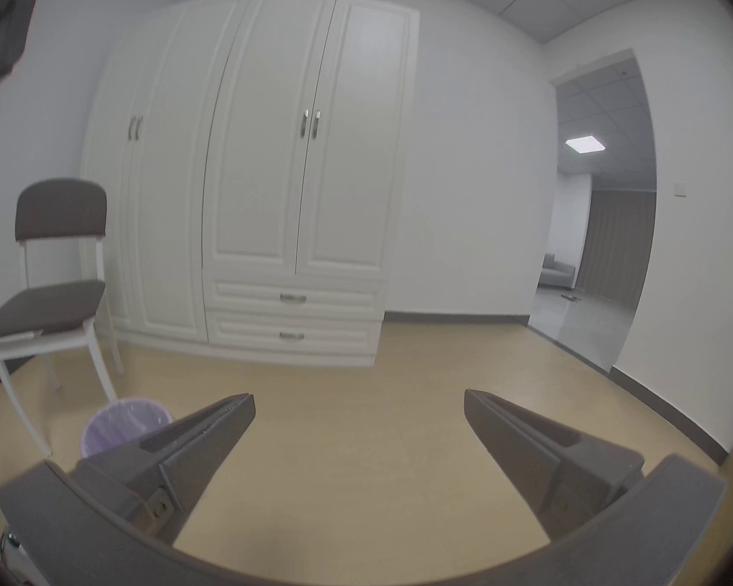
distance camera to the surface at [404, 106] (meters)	0.8
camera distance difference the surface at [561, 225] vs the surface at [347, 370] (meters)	3.3
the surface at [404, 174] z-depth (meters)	0.8
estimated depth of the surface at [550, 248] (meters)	4.5
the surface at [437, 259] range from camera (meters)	1.6
